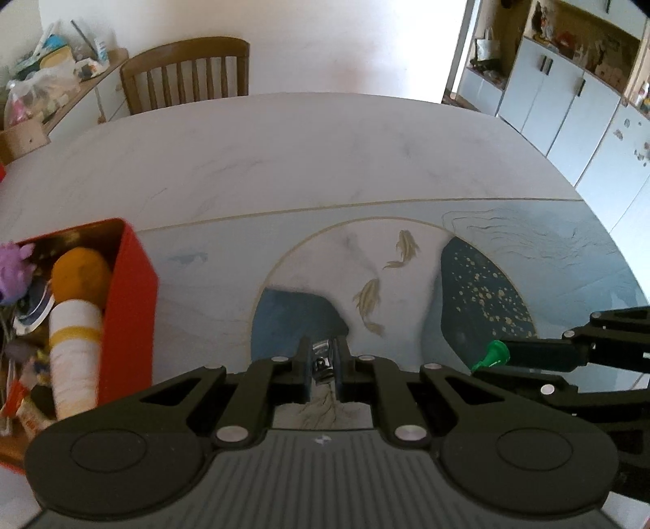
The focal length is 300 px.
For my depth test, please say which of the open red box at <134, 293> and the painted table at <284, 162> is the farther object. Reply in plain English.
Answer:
Looking at the open red box at <134, 293> and the painted table at <284, 162>, the one further back is the painted table.
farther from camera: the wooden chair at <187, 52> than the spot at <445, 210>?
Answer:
Yes.
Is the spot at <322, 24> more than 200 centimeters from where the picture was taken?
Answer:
No.
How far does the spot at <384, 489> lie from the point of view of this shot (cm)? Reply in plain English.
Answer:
The distance from the camera to the spot at <384, 489> is 4.3 centimeters.
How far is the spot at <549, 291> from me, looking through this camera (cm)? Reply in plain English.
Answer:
The z-distance from the camera to the spot at <549, 291> is 25.4 centimeters.
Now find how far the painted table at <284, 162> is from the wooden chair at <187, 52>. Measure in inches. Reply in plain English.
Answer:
Straight-line distance, the wooden chair at <187, 52> to the painted table at <284, 162>: 32.6 inches.
